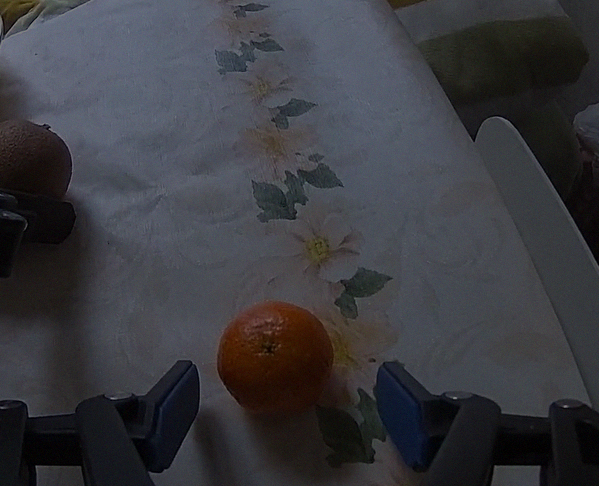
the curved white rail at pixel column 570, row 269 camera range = 5.9 inches
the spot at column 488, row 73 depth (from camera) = 17.2 inches
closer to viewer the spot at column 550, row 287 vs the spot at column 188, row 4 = The spot at column 550, row 287
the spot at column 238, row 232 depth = 7.7 inches
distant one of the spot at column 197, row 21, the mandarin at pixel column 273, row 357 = The spot at column 197, row 21
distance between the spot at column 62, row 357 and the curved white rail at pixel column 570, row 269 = 7.1 inches
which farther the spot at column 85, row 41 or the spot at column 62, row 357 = The spot at column 85, row 41
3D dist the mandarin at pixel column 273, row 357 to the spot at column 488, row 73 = 15.7 inches
